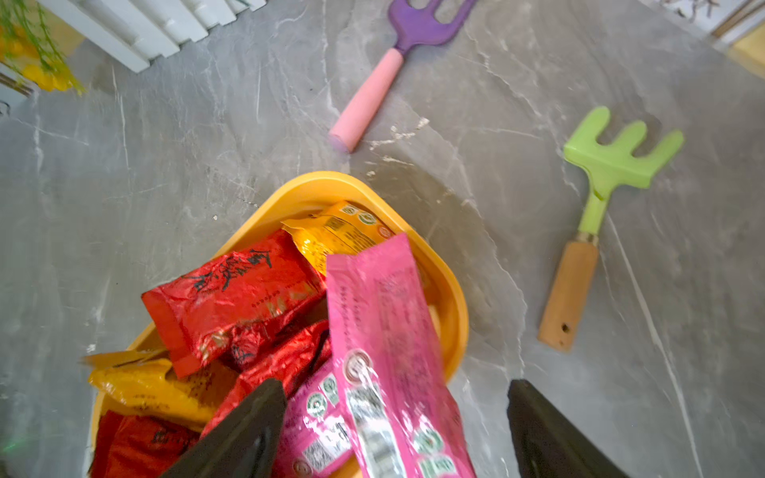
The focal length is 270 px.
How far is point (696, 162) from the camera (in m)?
0.230
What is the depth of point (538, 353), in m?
0.217
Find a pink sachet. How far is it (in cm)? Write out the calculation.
Pixel: (402, 412)
Endpoints: (338, 383), (440, 355)
Span in the image = √((440 - 338)² + (383 - 355)²) = 106 px
True span ≈ 5.3 cm
Depth = focal length × true span / span in the image = 270 × 5.3 / 106 = 13.5 cm
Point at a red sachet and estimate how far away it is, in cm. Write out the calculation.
Pixel: (224, 309)
Endpoints: (216, 259), (260, 350)
Span in the image = √((260 - 216)² + (350 - 259)²) = 101 px
True span ≈ 6.4 cm
Depth = focal length × true span / span in the image = 270 × 6.4 / 101 = 17.1 cm
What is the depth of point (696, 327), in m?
0.210
